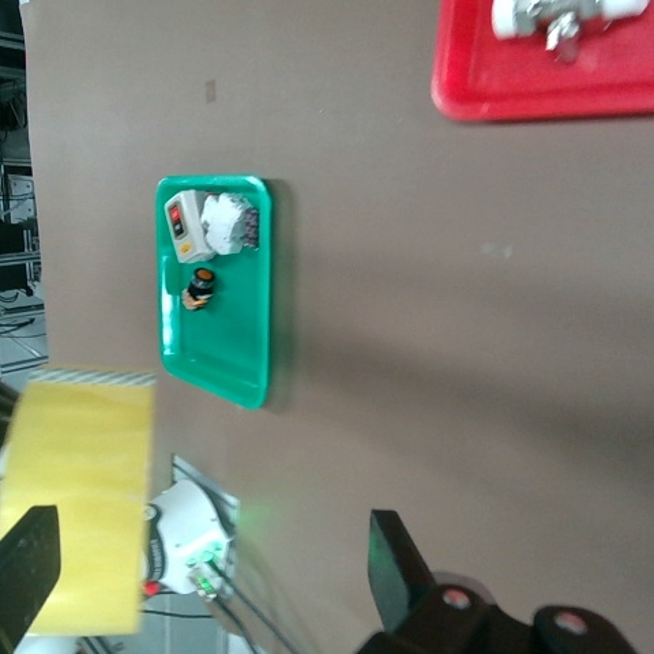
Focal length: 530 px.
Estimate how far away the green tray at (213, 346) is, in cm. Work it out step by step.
Physical size: about 33.5 cm
Edge pixels: (213, 176), (213, 393)
Size in pixels = 393 - 176 = 217 px
Depth = focal length * physical size / size in pixels = 530 * 33.5 / 217 = 81.8 cm
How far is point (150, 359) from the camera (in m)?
1.034
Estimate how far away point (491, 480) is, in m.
0.555
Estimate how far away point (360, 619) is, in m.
0.732
